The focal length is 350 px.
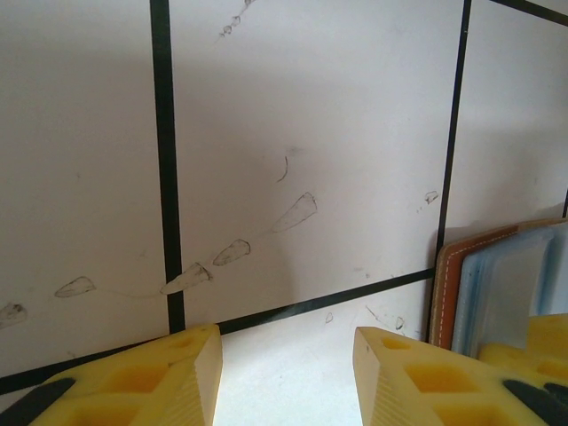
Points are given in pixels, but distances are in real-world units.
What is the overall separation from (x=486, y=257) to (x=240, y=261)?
97 mm

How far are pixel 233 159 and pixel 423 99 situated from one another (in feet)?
0.23

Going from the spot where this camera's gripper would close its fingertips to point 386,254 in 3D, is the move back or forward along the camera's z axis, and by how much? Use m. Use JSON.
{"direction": "forward", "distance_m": 0.027}

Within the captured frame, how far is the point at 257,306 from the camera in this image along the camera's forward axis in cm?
9.9

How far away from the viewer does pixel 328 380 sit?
0.12 meters

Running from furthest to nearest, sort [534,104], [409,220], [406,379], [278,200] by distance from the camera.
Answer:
1. [534,104]
2. [409,220]
3. [278,200]
4. [406,379]

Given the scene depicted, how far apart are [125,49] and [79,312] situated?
0.186 feet

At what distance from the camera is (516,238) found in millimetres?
150

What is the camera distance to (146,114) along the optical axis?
0.07m

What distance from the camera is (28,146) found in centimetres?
6.6

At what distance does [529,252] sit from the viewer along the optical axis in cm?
15.3

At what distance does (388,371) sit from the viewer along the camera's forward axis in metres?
0.07

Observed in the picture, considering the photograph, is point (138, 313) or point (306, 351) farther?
point (306, 351)

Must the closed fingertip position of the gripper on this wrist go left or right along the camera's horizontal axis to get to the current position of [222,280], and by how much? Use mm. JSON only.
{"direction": "left", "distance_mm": 17}

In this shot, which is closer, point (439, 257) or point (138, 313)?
point (138, 313)

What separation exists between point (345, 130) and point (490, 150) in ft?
0.24

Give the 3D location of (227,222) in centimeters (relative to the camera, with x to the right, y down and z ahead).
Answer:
(-1.4, 0.2, 8.9)

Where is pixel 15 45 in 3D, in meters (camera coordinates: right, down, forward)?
(-0.048, -0.030, 0.062)

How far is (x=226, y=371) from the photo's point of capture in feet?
0.32

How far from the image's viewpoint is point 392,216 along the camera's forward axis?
119 mm

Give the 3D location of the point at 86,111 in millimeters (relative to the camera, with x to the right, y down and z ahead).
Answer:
(-39, -21, 69)

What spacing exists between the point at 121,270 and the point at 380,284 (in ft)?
0.27

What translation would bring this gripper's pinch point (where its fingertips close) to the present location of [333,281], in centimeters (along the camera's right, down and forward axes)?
(1.5, -1.3, 1.7)

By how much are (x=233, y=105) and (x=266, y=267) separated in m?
0.04

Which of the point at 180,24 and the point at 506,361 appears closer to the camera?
the point at 180,24

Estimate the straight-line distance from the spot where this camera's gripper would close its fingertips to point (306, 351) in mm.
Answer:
21

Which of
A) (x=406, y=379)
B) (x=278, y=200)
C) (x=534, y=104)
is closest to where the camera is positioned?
(x=406, y=379)
